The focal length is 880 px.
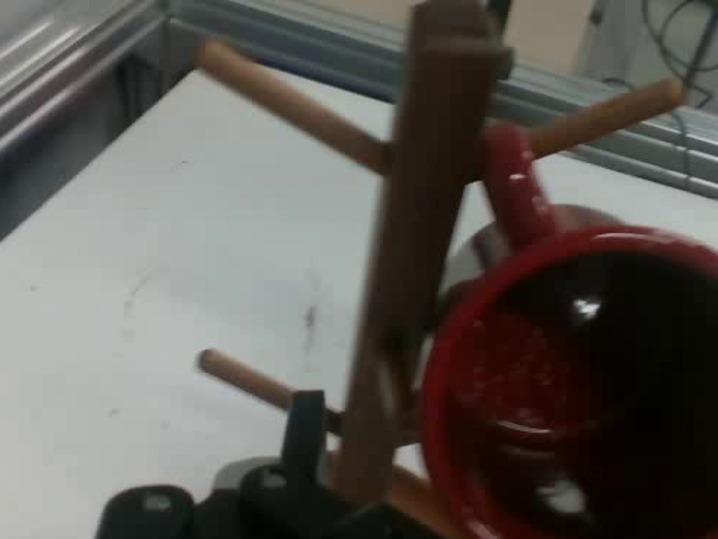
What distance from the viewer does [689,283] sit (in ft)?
0.842

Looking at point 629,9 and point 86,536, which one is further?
point 629,9

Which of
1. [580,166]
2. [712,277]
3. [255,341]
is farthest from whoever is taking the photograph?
[580,166]

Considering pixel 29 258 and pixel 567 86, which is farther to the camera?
pixel 567 86

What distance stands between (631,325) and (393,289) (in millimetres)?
86

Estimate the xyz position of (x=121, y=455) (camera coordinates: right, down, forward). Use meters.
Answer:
(-0.127, 0.100, 0.479)

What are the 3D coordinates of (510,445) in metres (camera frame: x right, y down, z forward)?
(0.051, 0.060, 0.301)

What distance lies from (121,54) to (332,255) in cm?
46.8

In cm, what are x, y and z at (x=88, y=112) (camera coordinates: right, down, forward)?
(-31.2, -18.1, 102.1)

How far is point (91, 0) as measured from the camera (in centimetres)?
93.1

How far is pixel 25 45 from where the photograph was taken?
845 mm

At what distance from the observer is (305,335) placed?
21.94 inches

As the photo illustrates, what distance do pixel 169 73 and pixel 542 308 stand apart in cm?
87.3

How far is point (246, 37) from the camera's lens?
1005 millimetres

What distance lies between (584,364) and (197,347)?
0.294 metres

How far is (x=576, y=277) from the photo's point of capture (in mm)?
298

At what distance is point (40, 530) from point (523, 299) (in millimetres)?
282

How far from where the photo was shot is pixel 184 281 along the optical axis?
1.900 feet

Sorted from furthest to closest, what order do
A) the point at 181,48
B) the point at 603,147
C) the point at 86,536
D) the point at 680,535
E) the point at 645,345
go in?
the point at 181,48 > the point at 603,147 > the point at 86,536 > the point at 645,345 > the point at 680,535

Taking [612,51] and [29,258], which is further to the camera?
[612,51]

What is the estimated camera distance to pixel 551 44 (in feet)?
3.184

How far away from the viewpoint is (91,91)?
3.316ft

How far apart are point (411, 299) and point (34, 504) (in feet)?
0.920
